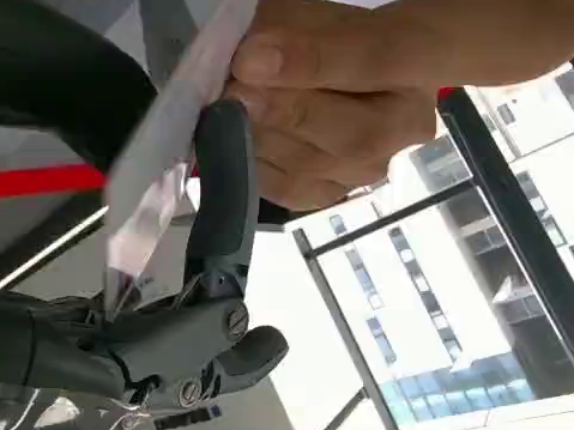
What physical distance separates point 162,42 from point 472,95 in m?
2.508

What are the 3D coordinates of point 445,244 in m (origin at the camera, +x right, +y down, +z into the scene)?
(1.009, 0.192, 3.609)

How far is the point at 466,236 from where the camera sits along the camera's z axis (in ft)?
11.633

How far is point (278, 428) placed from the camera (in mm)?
2945

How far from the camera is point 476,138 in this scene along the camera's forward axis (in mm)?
3292

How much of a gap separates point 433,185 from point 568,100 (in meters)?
0.876

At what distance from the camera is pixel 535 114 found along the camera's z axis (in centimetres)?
322.5

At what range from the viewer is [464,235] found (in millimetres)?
3549

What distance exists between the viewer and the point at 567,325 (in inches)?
124.34

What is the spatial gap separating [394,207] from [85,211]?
7.550ft

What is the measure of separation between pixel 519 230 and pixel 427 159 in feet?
2.339

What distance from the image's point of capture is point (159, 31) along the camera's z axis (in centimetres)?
130.8

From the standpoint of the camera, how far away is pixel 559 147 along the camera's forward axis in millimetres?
3172

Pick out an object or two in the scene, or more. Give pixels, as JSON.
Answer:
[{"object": "card", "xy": [177, 123]}]

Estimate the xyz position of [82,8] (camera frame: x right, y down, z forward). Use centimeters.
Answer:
(-73.6, -74.6, 175.3)
